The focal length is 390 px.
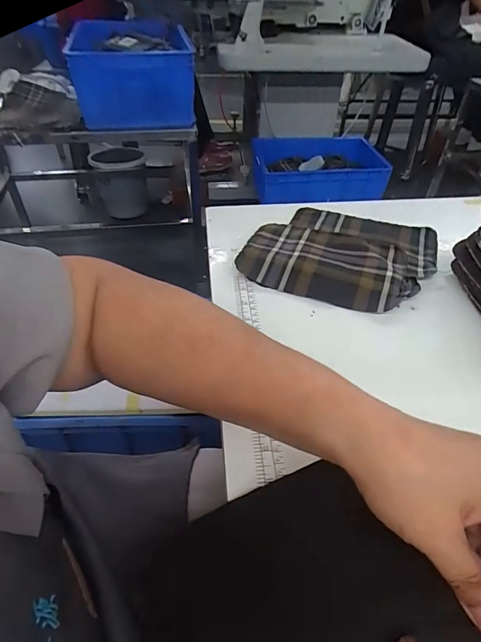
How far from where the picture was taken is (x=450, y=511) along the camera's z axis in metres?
0.192

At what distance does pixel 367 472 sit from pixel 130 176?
1.878 m

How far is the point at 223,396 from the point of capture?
0.829 feet

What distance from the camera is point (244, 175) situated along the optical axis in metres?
1.883

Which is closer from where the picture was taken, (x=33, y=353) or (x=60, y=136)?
(x=33, y=353)

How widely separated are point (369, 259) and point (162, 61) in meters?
1.016

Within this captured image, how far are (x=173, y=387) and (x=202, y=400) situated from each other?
2.7cm

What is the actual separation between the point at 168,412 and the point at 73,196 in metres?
1.721

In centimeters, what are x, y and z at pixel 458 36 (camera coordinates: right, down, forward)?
(118.3, -154.2, 214.2)

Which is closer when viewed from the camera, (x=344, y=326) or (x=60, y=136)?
(x=344, y=326)

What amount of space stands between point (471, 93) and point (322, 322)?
2160mm

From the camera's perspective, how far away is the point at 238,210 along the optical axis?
0.589m

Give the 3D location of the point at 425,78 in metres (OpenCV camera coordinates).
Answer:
(1.006, -1.317, 2.148)

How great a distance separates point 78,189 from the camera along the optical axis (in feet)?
6.652

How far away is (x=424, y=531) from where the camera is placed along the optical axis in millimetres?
197

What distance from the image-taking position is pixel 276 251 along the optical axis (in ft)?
1.625

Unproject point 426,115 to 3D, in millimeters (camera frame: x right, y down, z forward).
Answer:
(1137, -1252, 2415)

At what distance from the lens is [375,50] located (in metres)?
1.460

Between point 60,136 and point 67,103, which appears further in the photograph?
point 67,103

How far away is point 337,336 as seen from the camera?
0.425m

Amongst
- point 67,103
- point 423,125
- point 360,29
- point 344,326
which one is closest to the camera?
point 344,326

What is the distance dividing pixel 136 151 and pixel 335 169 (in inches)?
34.55

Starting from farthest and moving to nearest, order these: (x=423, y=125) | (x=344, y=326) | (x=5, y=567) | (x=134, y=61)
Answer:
(x=423, y=125) > (x=134, y=61) > (x=344, y=326) > (x=5, y=567)
